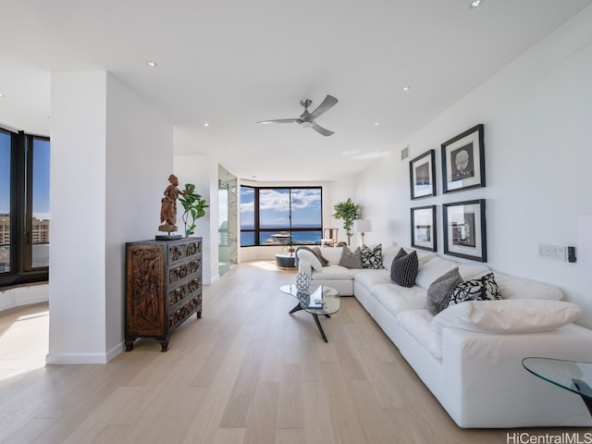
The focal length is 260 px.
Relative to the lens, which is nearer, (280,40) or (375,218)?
(280,40)

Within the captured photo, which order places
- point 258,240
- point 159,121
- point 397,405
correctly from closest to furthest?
point 397,405, point 159,121, point 258,240

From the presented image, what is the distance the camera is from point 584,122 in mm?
1942

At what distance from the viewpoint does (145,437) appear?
1.68 metres

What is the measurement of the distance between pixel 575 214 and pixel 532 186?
1.46 ft

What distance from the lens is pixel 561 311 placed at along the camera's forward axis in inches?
67.2

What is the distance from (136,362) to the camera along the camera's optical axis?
8.66ft

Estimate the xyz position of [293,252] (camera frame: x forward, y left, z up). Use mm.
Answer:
(8461, 74, -967)

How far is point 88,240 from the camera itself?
263 centimetres

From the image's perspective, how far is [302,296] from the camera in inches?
147

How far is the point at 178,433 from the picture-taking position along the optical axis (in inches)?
67.4

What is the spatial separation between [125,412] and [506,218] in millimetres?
3751

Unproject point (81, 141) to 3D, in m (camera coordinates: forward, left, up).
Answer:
(2.65, 2.16, 0.81)

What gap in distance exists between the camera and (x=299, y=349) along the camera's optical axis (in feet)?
9.32

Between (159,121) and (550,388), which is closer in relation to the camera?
(550,388)

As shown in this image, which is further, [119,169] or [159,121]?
[159,121]

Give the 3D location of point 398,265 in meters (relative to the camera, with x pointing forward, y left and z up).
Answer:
(3.90, -1.51, -0.65)

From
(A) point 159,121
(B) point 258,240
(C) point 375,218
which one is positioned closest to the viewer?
(A) point 159,121

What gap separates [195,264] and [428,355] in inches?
118

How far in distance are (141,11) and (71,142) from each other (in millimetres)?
1561

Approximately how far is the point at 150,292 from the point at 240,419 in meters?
1.69

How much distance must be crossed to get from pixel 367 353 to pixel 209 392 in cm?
157

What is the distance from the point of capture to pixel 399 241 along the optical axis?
5379 millimetres
